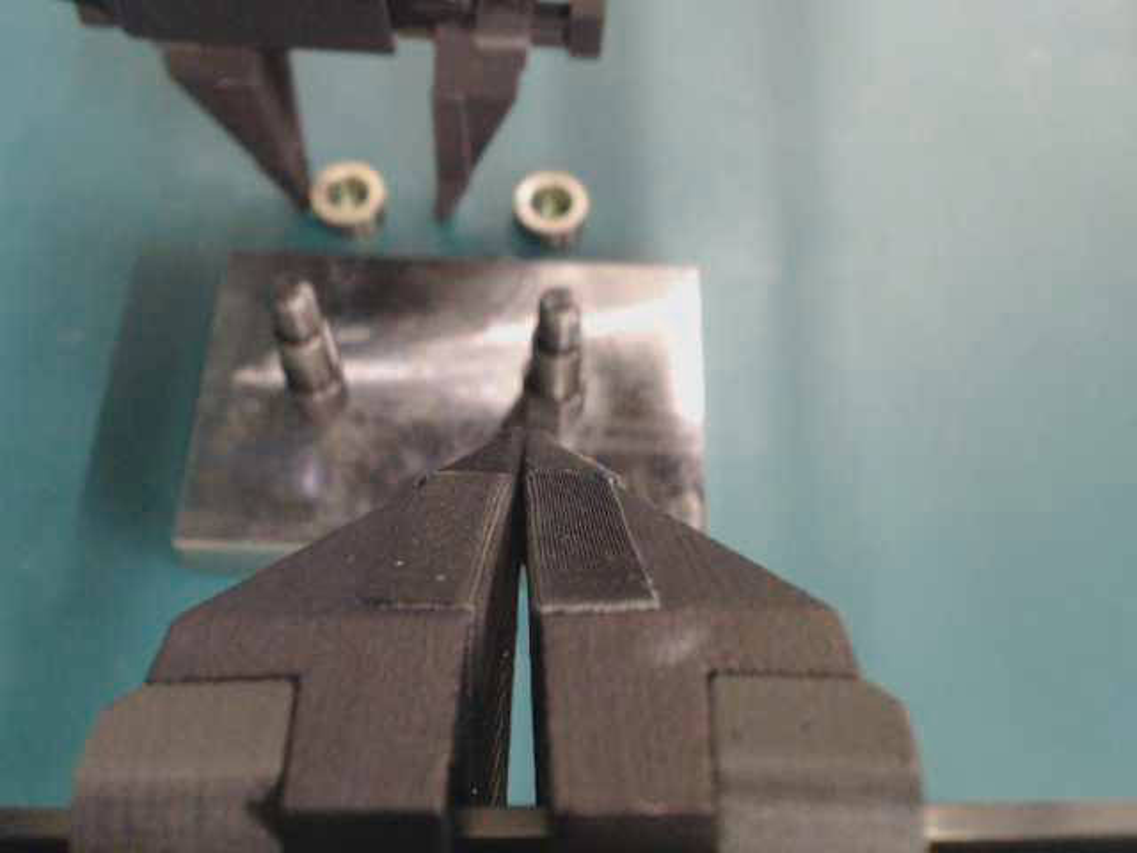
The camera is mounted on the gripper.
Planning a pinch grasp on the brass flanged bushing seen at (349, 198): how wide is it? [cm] About 2.6 cm across.
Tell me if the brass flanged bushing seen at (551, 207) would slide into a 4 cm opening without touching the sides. Yes
